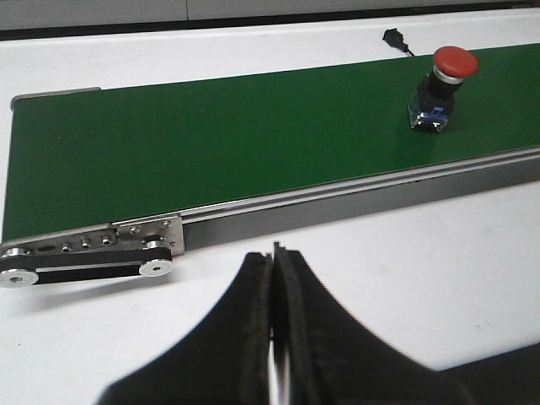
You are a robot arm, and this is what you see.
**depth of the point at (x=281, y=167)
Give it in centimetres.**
The depth is 36.9 cm.

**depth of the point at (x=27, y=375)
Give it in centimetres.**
The depth is 31.5 cm.

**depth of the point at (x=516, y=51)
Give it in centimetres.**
The depth is 50.3 cm.

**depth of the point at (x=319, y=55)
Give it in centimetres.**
The depth is 57.5 cm.

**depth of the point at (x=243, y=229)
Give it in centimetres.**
The depth is 40.6 cm.

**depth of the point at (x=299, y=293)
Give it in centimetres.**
The depth is 9.4 cm.

